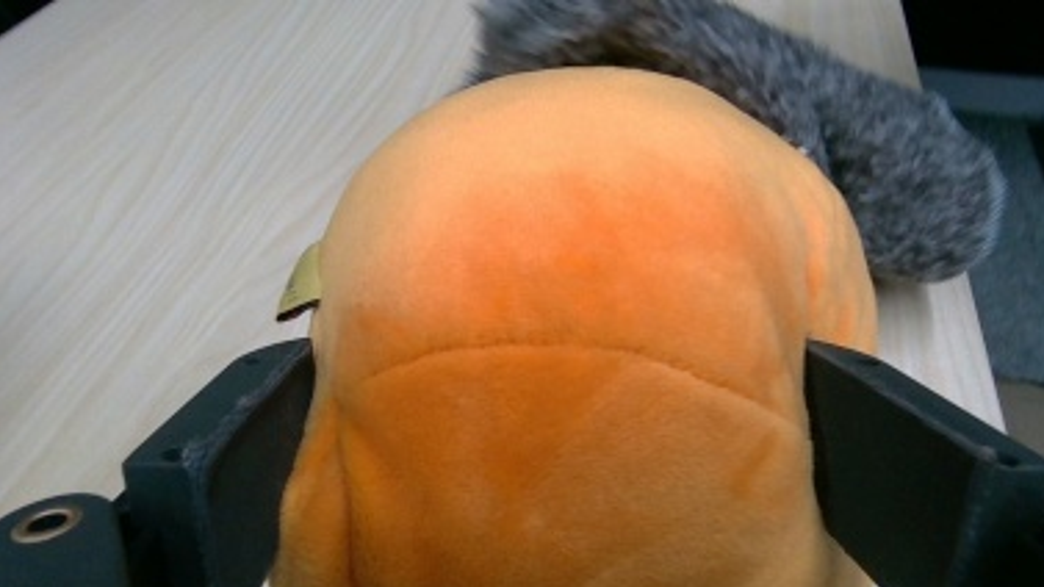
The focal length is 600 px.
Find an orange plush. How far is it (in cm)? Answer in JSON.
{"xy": [591, 253], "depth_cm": 6.9}
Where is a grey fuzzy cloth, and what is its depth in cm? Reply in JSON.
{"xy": [912, 173], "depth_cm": 16.1}
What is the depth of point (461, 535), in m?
0.07
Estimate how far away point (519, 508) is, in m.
0.07
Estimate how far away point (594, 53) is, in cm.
14.0
